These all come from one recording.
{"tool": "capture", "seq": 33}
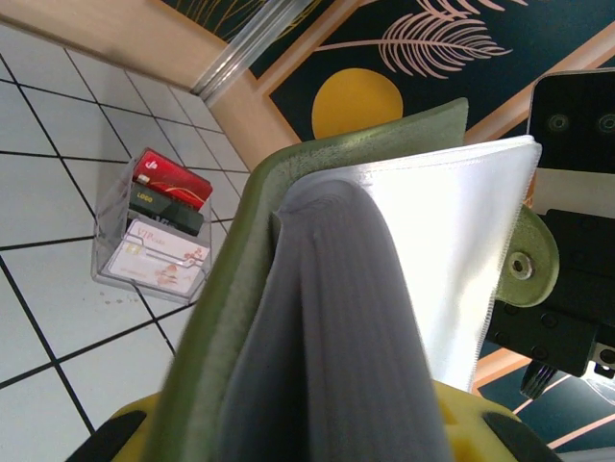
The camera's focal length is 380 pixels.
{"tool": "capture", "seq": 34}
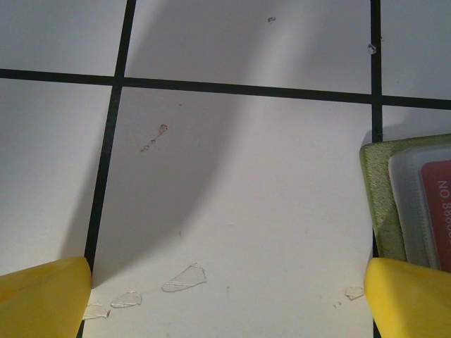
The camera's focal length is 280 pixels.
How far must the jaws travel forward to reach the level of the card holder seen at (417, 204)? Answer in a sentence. The approach depth from the fingertips to the card holder seen at (417, 204) is about 0.9 cm.
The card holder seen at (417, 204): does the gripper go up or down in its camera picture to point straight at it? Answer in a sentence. In the wrist camera image, pointing straight at the card holder seen at (417, 204) requires the gripper to move up.
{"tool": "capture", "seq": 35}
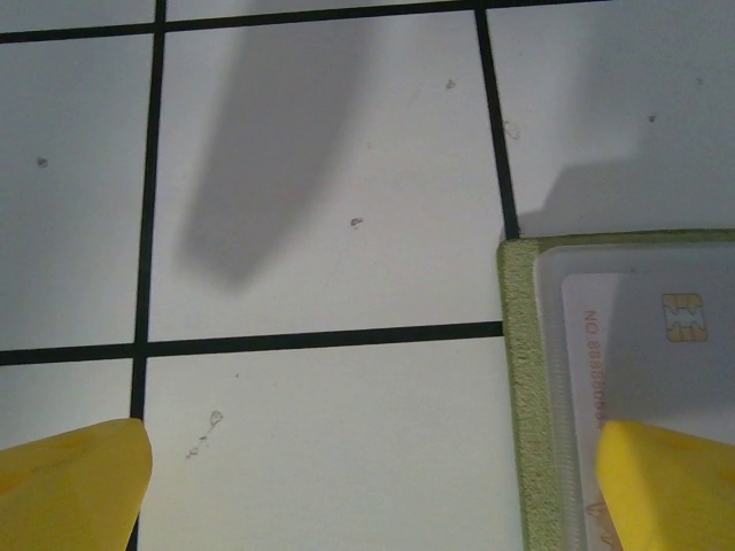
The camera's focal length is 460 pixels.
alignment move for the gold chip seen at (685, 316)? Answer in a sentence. The horizontal and vertical correction to target the gold chip seen at (685, 316) is 7.5 cm right and 1.6 cm up.
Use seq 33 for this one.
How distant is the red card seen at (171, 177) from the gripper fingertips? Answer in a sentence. Measured at the fingertips, my distance to the red card seen at (171, 177) is 35.3 cm.
